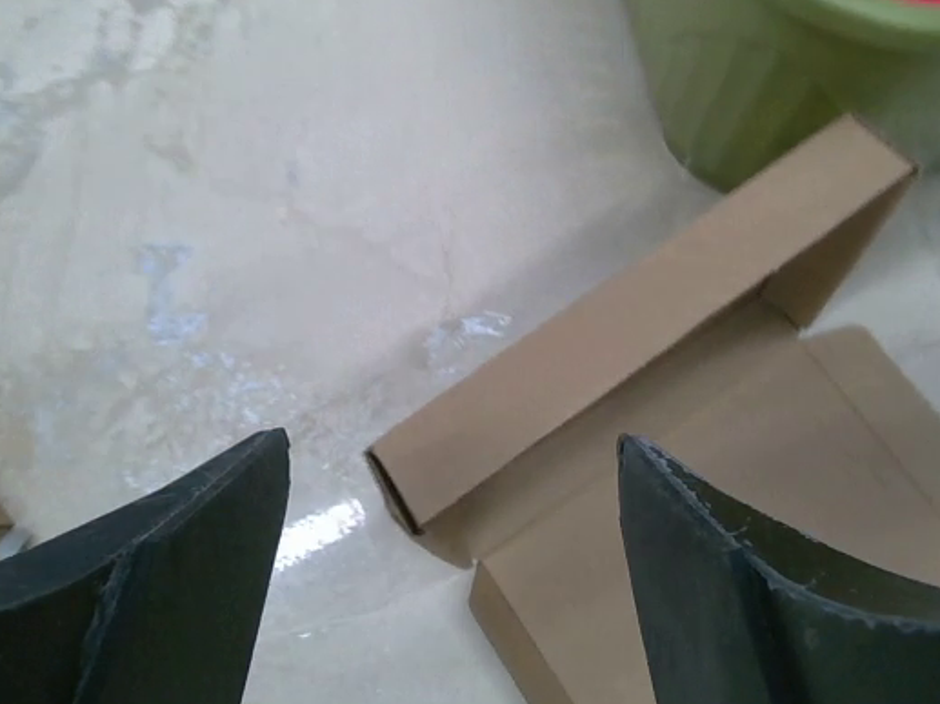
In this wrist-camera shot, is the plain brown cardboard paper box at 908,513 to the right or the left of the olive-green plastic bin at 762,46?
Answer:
right
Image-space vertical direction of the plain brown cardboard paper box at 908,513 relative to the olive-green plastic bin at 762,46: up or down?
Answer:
down
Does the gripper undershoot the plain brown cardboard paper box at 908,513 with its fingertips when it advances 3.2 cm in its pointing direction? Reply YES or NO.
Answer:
YES
